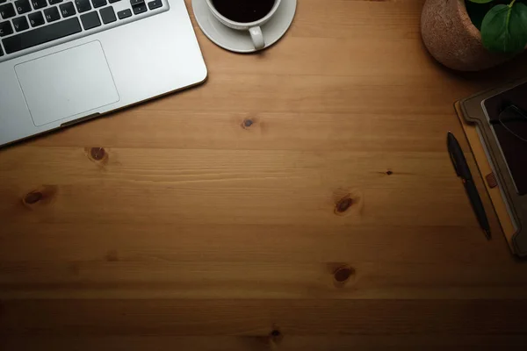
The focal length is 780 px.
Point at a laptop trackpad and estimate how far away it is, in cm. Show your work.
Position in the image: (67, 83)
Edges: (24, 95), (110, 72)
Size in the image = √((110 − 24)² + (95 − 72)²) = 89 px
Actual size ≈ 10.5 cm
Depth = focal length × actual size ÷ size in the image = 780 × 10.5 ÷ 89 = 92.0 cm
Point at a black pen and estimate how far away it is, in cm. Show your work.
Position in the image: (467, 182)
Edges: (448, 132), (489, 238)
Size in the image = √((489 − 448)² + (238 − 132)²) = 114 px
Actual size ≈ 13.7 cm
Depth = focal length × actual size ÷ size in the image = 780 × 13.7 ÷ 114 = 93.7 cm
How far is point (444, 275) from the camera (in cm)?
94.6
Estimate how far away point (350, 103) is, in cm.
95.3
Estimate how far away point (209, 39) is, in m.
0.943
